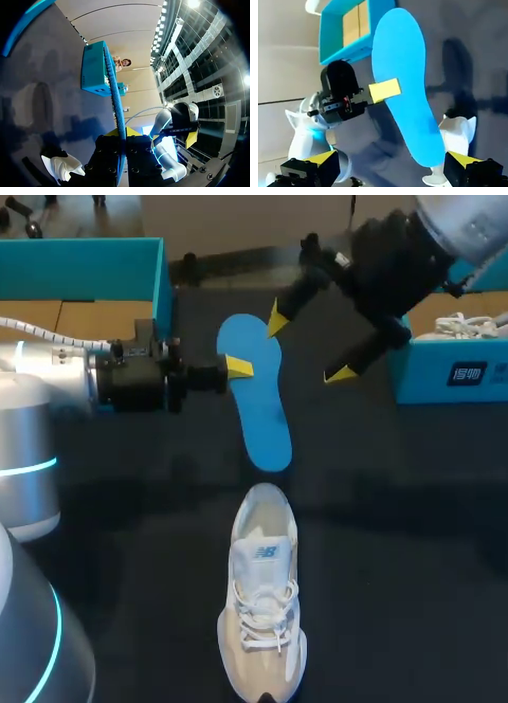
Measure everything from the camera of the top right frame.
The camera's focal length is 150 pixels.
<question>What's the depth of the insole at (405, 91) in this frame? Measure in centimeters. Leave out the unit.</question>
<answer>19.7</answer>
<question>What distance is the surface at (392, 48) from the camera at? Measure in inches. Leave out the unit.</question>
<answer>8.1</answer>
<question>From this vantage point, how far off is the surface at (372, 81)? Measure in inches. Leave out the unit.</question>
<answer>23.5</answer>
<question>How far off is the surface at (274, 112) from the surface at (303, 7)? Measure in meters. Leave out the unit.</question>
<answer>1.258</answer>
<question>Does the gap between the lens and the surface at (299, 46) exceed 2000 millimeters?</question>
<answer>no</answer>
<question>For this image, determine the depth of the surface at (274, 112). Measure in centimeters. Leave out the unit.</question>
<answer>121.5</answer>
